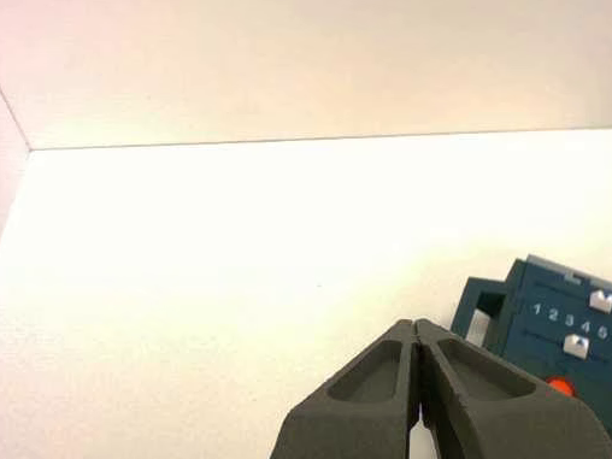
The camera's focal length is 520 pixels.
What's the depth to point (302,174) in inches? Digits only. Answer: 26.2
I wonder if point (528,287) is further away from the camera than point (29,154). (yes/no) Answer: no
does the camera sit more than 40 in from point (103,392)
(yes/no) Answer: no
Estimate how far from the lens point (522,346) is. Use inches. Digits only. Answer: 16.4
